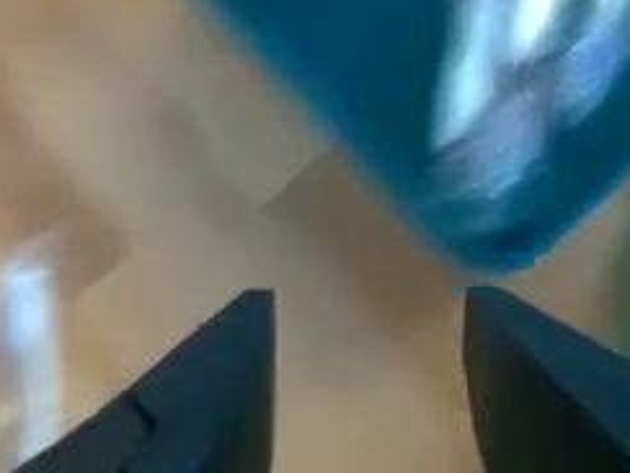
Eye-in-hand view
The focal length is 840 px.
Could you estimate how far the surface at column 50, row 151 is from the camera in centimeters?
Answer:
~30.4 cm
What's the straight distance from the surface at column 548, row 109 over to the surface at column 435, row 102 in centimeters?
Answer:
~4.2 cm
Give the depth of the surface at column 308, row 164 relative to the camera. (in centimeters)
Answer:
~29.1 cm
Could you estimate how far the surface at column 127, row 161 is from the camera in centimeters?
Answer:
~29.9 cm
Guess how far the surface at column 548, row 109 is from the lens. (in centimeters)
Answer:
~26.1 cm
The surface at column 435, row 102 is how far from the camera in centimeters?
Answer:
~28.8 cm
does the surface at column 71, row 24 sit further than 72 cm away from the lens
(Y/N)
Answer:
N
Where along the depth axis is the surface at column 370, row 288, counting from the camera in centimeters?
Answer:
~27.8 cm
